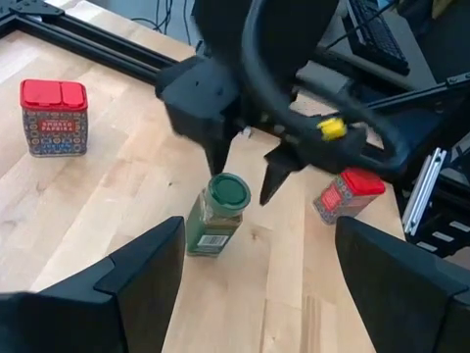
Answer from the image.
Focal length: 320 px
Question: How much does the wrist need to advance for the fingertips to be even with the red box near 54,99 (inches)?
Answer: 10.0 inches

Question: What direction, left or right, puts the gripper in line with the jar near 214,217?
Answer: left

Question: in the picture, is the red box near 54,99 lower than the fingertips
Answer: no

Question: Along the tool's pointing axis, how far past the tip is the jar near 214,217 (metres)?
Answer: 0.183 metres

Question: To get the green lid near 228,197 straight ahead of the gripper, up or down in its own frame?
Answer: down

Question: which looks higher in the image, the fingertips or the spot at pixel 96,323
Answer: the fingertips

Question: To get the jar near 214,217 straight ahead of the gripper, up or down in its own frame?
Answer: down

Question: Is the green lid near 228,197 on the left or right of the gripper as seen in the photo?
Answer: left

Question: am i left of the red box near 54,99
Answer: no

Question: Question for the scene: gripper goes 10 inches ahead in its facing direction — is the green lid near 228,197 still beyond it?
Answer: no

